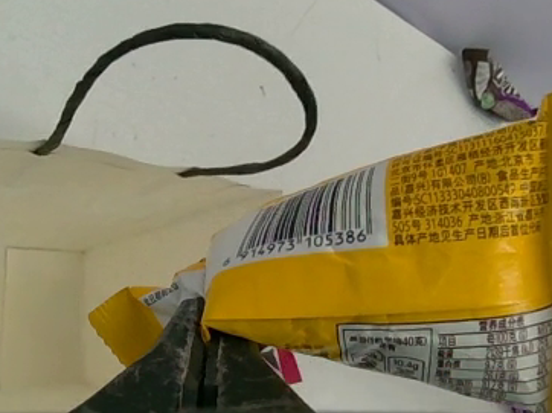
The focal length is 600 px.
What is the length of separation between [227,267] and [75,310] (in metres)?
0.31

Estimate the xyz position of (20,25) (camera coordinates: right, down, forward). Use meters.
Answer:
(-0.181, -0.128, 0.421)

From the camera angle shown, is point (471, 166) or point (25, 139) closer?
point (471, 166)

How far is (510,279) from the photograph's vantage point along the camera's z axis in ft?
0.34

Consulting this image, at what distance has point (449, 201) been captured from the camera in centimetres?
10.9

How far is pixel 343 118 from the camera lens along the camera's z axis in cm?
60.8

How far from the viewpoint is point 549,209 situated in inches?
4.18

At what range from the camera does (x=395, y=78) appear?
0.67m

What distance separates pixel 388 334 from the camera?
10.7cm

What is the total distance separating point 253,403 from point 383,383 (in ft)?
1.69

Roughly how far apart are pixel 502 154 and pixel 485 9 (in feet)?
2.11

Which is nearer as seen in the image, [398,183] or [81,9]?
[398,183]

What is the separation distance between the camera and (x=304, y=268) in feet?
0.38

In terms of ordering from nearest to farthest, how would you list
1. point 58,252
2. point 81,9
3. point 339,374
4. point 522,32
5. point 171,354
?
point 171,354 < point 58,252 < point 81,9 < point 339,374 < point 522,32

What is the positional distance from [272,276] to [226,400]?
1.45 inches

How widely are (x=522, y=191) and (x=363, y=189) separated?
0.03 meters

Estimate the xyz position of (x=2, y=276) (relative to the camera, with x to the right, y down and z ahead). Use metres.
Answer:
(-0.176, 0.045, 0.372)

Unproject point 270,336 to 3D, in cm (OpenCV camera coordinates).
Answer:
(-0.1, 2.5, 11.4)

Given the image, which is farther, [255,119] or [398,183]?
[255,119]

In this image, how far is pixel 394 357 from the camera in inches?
4.26

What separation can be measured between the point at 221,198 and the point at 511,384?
0.18m

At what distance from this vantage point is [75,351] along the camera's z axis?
0.39m

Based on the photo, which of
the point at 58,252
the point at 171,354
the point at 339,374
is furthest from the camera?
the point at 339,374
